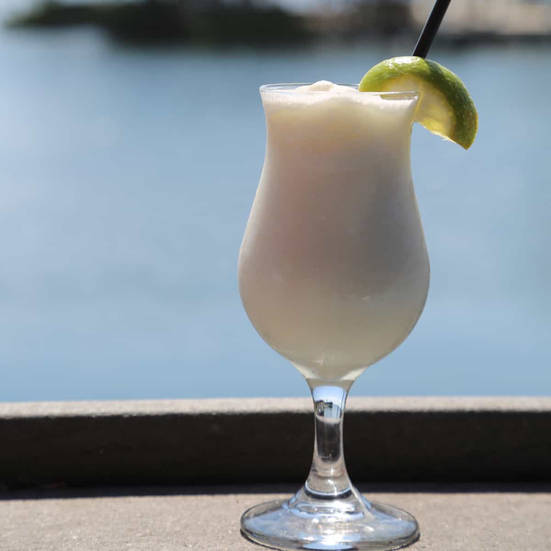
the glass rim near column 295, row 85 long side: 0.064 metres
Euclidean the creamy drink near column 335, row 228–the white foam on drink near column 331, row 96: 0.052 metres
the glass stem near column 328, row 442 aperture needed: 0.011 metres
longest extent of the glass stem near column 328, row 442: 0.047 metres
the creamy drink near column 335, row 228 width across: 0.068 metres
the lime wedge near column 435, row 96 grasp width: 0.024 metres
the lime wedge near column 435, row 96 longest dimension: 0.048 metres
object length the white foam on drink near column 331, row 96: 0.061 metres
